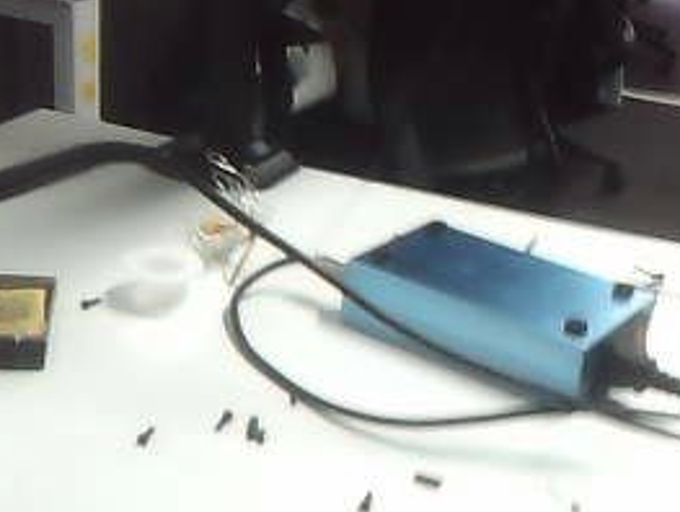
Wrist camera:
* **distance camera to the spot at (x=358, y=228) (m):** 0.784
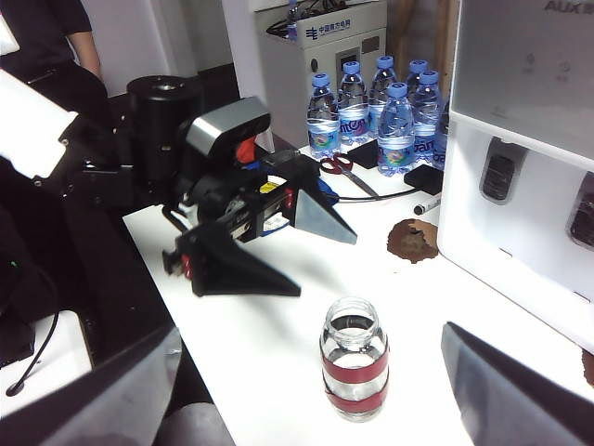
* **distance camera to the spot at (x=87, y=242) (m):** 2.151
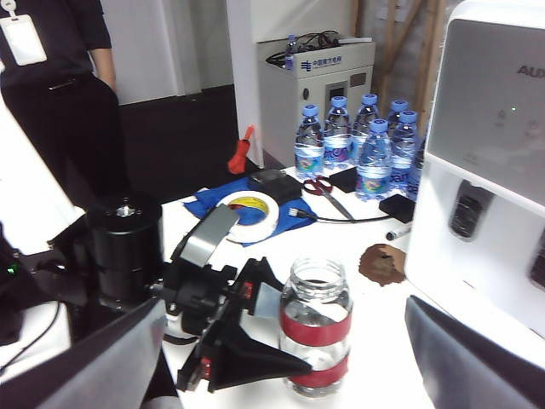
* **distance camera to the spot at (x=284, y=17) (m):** 2.271
